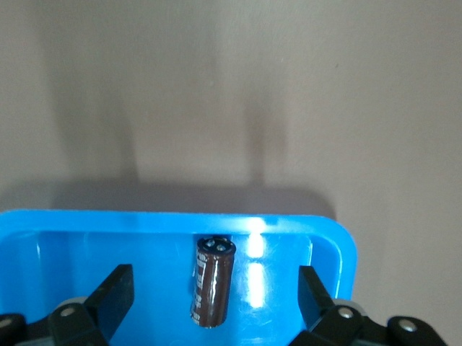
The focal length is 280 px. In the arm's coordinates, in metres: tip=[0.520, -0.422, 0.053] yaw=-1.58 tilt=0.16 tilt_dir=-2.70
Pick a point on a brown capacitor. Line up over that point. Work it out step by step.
Brown capacitor: pixel (215, 251)
Spot straight below the gripper: (215, 255)
Error right in the picture: about 0.000 m
Error up in the picture: about 0.001 m
Picture right, in the arm's axes = (cos(yaw), sin(yaw)) = (cos(-1.58), sin(-1.58)) = (-0.009, -1.000)
Picture up, in the arm's axes = (-sin(yaw), cos(yaw)) = (1.000, -0.009)
Move = error right * picture right + error up * picture up = 0.000 * (-0.009, -1.000) + 0.001 * (1.000, -0.009) = (0.001, 0.000) m
Goal = tip + move = (0.520, -0.422) + (0.001, 0.000) = (0.521, -0.422) m
Distance to move = sqrt(0.001^2 + 0.000^2) = 0.001 m
Lined up before moving (within 0.02 m)? 0.001 < 0.02, so yes
